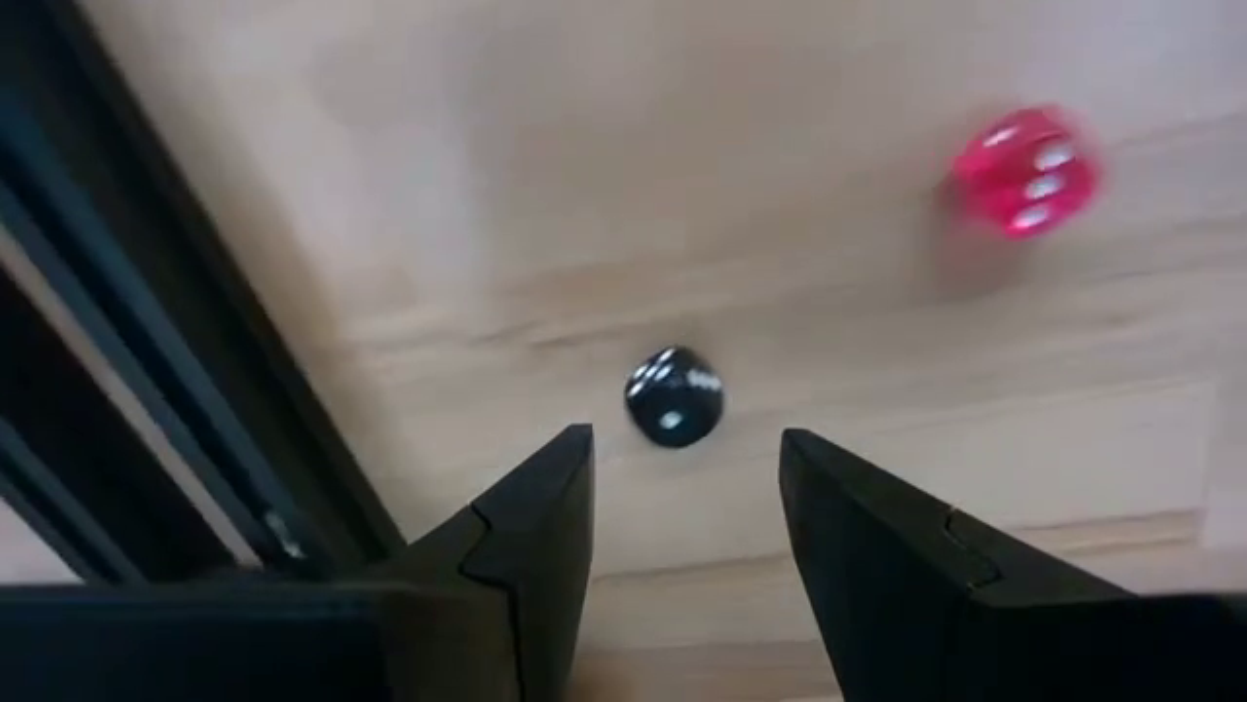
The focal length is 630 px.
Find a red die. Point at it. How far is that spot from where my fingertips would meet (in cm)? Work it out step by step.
Where the fingertips would meet: pixel (686, 466), depth ≈ 11.0 cm
Red die: pixel (1023, 168), depth ≈ 8.6 cm
Ahead = object depth − fingertip depth = 8.6 − 11.0 = -2.4 cm
Right of the fingertips ≈ 4.5 cm
Down from the fingertips ≈ -4.5 cm
Straight-line distance = √(ahead² + right² + down²) = √((-2.4)² + 4.5² + (-4.5)²) = 6.8 cm
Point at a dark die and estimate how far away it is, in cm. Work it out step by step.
Pixel: (677, 396)
Edges: (641, 364), (708, 432)
Size in the image = √((708 − 641)² + (432 − 364)²) = 95 px
True size ≈ 1.9 cm
Depth = focal length × true size / size in the image = 630 × 1.9 / 95 = 12.6 cm
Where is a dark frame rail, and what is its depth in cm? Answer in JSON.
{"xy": [178, 371], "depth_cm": 12.0}
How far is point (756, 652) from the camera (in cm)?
16.4
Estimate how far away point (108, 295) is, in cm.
11.4
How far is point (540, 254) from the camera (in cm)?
11.7
